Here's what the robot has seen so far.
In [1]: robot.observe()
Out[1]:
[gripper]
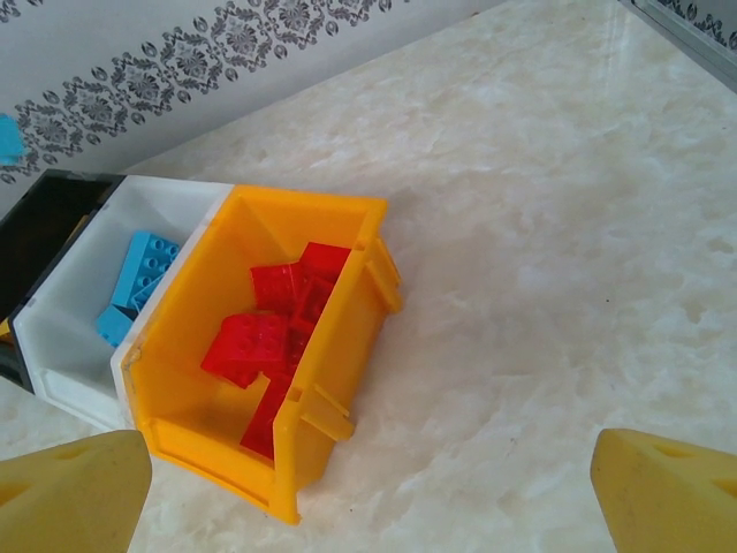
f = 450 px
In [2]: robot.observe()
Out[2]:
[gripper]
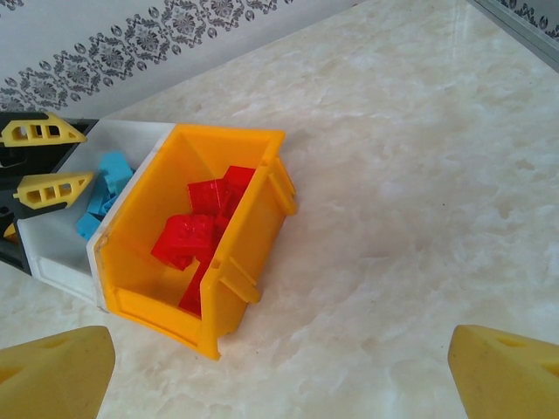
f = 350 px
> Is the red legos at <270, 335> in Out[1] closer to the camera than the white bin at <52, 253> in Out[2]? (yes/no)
Yes.
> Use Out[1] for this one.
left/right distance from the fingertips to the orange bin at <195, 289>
11.1 centimetres to the left.
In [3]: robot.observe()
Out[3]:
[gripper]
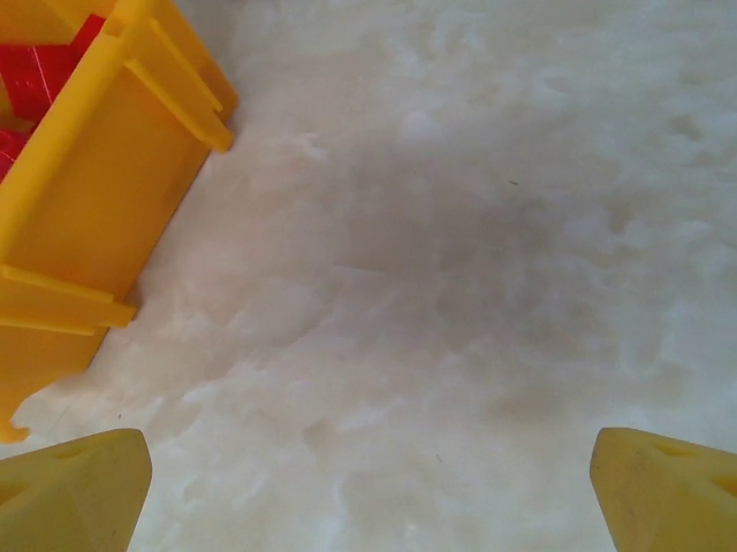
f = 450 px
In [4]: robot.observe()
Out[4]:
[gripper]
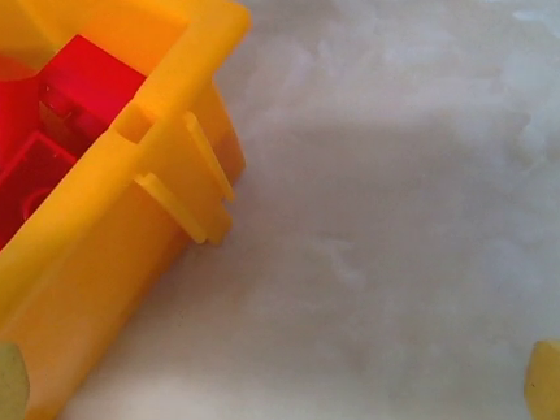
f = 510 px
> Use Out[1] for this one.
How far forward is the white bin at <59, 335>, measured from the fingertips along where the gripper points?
21.8 centimetres.
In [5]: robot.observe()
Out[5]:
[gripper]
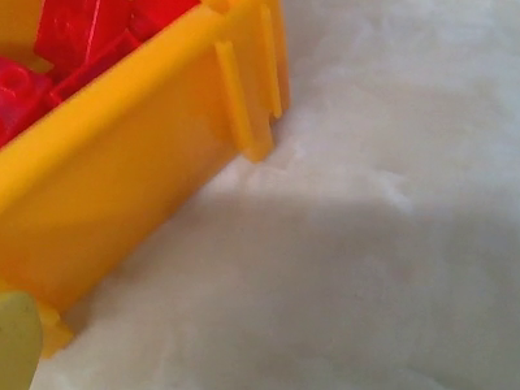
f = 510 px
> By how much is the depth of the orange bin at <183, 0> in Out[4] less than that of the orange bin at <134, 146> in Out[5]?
2.1 centimetres.
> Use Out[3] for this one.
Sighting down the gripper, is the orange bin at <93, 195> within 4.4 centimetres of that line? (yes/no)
No.
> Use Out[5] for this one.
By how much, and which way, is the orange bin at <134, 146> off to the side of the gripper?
4.1 centimetres to the left.
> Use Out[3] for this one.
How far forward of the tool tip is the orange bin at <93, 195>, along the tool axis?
8.5 centimetres.
